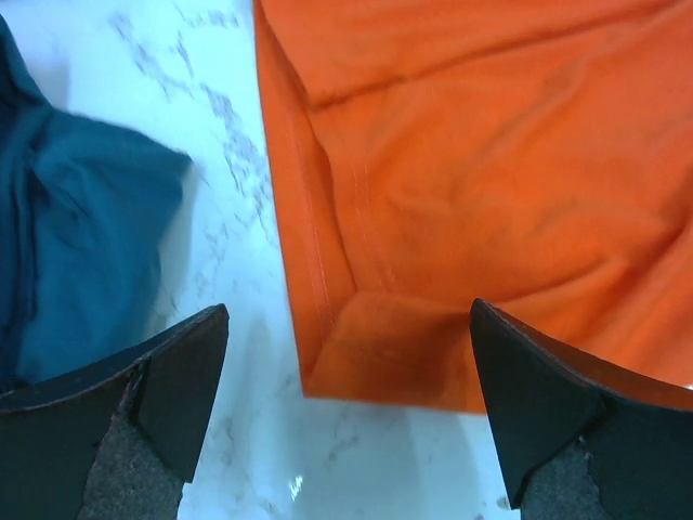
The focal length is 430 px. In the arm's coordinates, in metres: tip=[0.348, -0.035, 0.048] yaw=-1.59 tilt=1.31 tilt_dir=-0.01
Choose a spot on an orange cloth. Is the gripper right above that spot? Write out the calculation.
Orange cloth: pixel (492, 151)
Going straight down, the gripper lands at: (349, 322)
Offset right in the image ≈ 0.068 m
Offset up in the image ≈ 0.089 m
Image right, in the arm's axes = (cos(yaw), sin(yaw)) = (cos(-1.59), sin(-1.59)) = (-0.019, -1.000)
Image up, in the arm's axes = (-sin(yaw), cos(yaw)) = (1.000, -0.019)
Move = offset right · image right + offset up · image up = 0.068 · (-0.019, -1.000) + 0.089 · (1.000, -0.019) = (0.088, -0.070) m
New position = tip + move = (0.348, -0.035) + (0.088, -0.070) = (0.436, -0.105) m
Length of the move = √(0.088² + (-0.070)²) = 0.112 m
Lined up (within 0.02 m)? 0.112 ≥ 0.02, so no
